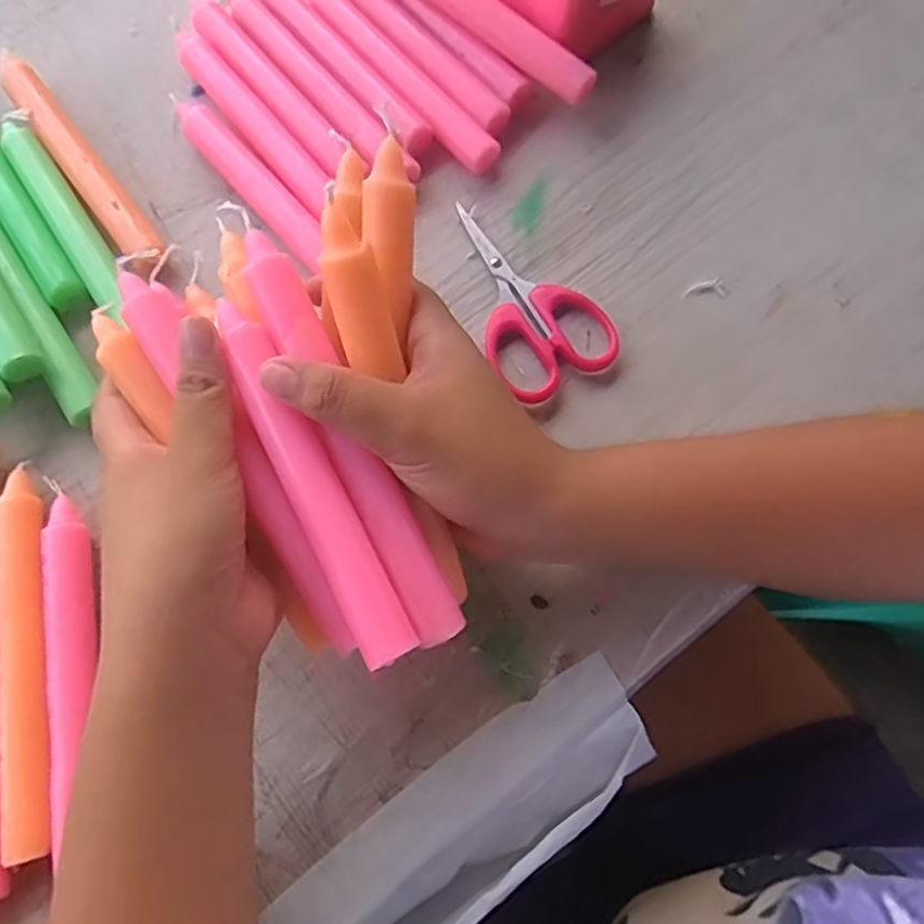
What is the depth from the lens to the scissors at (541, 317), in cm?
34.5
